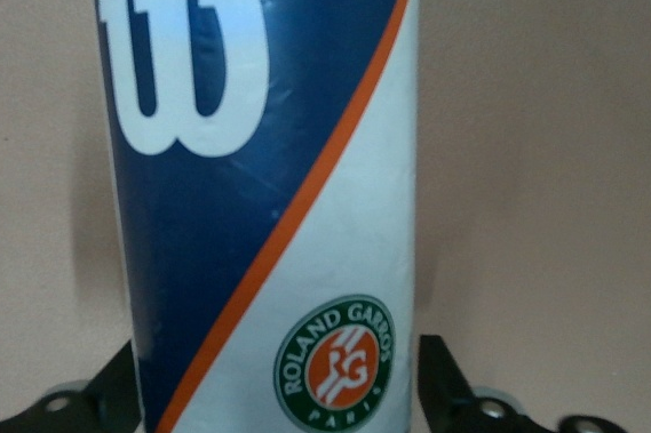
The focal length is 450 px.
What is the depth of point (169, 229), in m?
0.083
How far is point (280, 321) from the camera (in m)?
0.084
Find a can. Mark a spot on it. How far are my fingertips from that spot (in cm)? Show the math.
Where the fingertips would meet: at (290, 359), depth: about 16.4 cm
Can: at (257, 32), depth: about 7.4 cm
Ahead = object depth - fingertip depth = 7.4 - 16.4 = -9.0 cm
Right of the fingertips: about 0.0 cm
Down from the fingertips: about -8.9 cm
Distance = sqrt(ahead^2 + right^2 + down^2) = sqrt((-9.0)^2 + 0.0^2 + (-8.9)^2) = 12.7 cm
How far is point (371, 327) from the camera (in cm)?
9.0
